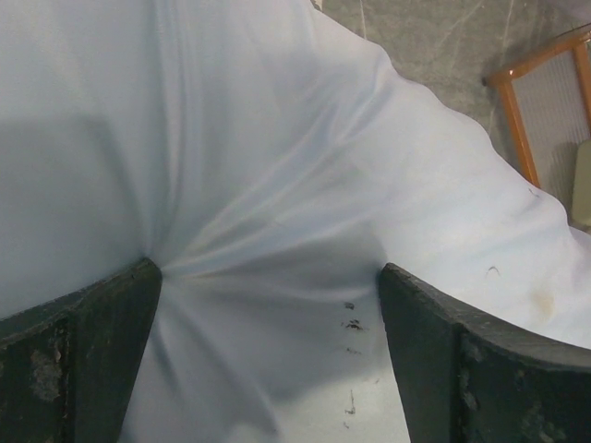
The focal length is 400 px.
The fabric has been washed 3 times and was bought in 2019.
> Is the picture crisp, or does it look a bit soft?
A bit soft and grainy.
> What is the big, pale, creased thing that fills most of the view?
It is a piece of light-coloured cloth.
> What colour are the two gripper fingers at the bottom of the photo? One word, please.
Black
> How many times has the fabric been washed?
3 times
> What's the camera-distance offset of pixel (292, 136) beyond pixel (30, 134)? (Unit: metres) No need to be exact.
0.03 m
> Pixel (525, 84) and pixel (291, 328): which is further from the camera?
pixel (525, 84)
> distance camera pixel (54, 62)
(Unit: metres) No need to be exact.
0.14 m
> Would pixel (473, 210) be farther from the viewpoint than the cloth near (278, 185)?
yes
